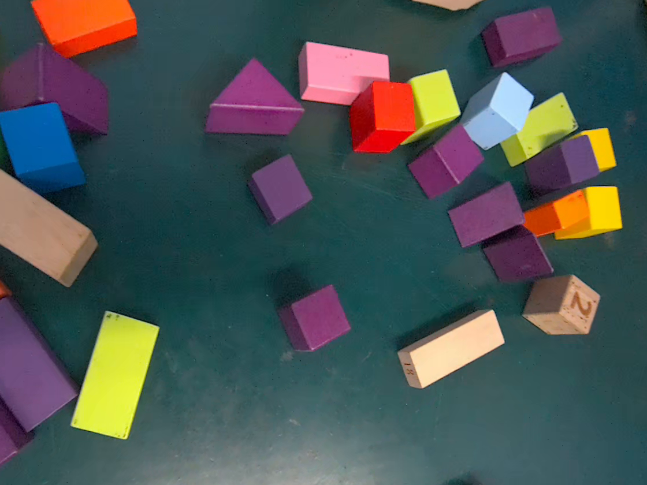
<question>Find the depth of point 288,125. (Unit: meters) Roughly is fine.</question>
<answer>0.26 m.</answer>
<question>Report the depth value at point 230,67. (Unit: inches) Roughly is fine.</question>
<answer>10 in.</answer>
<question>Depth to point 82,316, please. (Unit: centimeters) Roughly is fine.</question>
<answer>20 cm.</answer>
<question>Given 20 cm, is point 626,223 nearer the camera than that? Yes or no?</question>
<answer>No.</answer>
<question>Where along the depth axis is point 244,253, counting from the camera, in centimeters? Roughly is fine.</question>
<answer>24 cm.</answer>
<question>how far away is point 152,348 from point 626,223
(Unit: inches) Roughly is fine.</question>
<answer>16 in.</answer>
